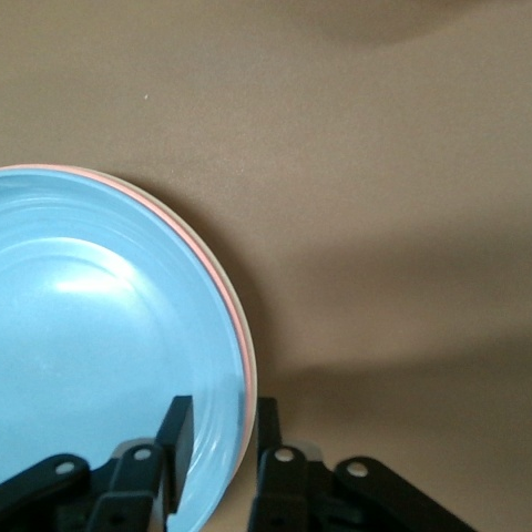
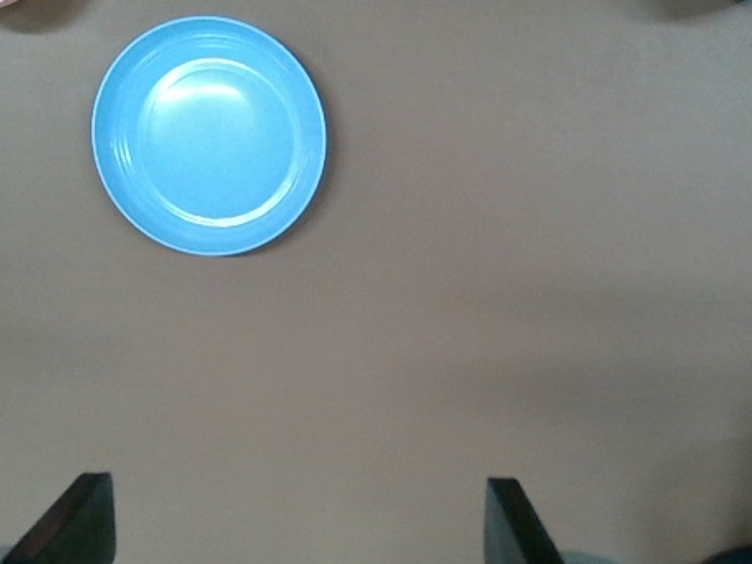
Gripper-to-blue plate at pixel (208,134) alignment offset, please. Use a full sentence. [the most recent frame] To aim the arm at the blue plate at pixel (208,134), jog it 10.6 cm to the left and 12.5 cm up.
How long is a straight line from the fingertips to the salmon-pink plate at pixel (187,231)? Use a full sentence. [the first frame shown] The gap from the gripper tips to the salmon-pink plate at pixel (187,231) is around 7.9 cm.
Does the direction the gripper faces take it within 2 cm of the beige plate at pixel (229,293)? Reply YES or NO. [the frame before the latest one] NO
